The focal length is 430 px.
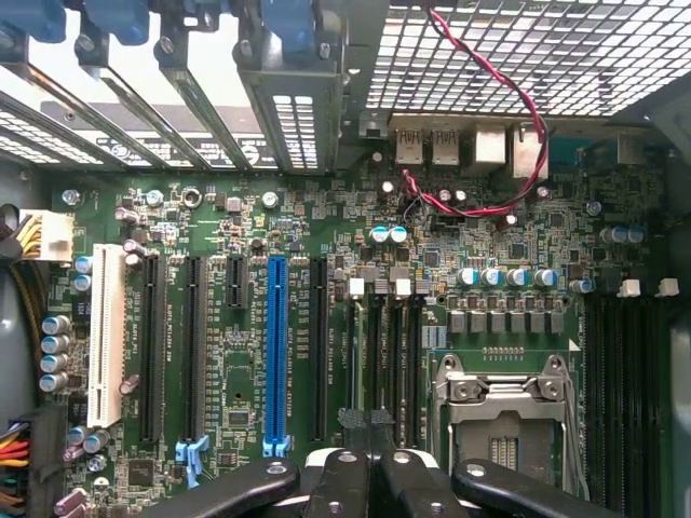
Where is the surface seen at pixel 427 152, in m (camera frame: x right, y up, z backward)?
(0.042, 0.057, -0.216)

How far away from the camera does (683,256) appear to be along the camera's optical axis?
21.8cm

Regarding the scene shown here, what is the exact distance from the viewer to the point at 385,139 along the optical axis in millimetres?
212

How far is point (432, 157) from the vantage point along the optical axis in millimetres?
208

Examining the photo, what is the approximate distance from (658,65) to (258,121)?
5.45 inches

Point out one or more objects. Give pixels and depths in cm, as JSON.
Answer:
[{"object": "motherboard", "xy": [474, 232], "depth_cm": 22.3}, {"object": "shiny steel CPU socket", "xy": [506, 406], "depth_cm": 21.1}]

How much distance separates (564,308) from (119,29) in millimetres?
224

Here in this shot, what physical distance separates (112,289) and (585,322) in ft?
0.79

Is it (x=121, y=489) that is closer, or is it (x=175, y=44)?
(x=175, y=44)

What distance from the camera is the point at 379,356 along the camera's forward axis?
0.708 feet

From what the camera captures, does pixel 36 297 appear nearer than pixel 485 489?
No

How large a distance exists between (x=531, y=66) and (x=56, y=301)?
23.6cm

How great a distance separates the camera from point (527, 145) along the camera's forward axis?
195 mm

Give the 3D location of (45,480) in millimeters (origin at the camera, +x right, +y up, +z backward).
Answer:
(-138, -100, -194)

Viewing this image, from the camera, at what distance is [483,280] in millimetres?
220

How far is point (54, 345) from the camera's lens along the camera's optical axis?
0.20 m

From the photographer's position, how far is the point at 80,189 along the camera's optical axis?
215 mm

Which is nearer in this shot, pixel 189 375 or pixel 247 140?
pixel 247 140
